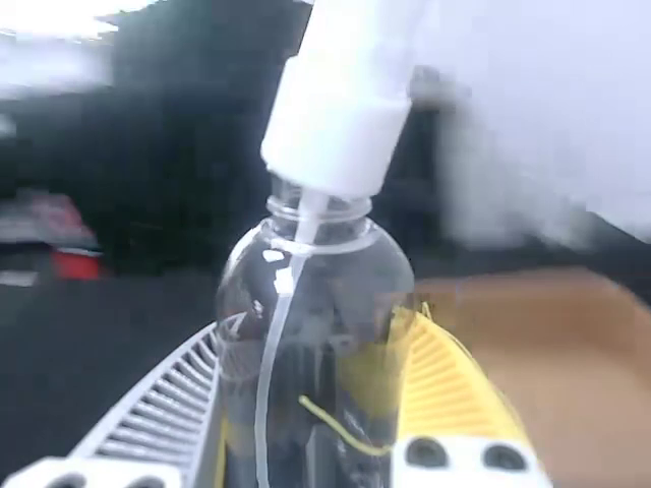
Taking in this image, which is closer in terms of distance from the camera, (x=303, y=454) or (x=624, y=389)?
(x=303, y=454)

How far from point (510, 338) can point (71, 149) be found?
2.004 feet

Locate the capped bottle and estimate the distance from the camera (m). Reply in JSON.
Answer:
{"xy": [310, 295], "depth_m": 0.086}

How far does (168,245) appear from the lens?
27.21 inches

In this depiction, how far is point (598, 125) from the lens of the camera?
1.197 meters

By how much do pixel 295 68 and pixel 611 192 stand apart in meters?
1.406

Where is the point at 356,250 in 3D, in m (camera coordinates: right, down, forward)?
(0.008, 0.002, 0.089)

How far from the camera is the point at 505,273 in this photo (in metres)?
0.460

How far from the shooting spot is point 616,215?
1240 millimetres

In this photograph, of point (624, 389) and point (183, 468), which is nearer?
point (183, 468)

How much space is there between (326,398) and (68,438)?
11.46 inches

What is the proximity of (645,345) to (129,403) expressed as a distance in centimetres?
38.3

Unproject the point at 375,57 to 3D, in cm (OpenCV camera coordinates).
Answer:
(1.0, -2.9, 7.3)

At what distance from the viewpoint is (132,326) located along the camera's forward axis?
1.383ft

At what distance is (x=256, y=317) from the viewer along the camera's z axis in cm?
8.9

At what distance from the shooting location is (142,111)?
0.612m

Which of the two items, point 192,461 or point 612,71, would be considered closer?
point 192,461

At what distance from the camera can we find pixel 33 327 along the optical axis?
433 mm
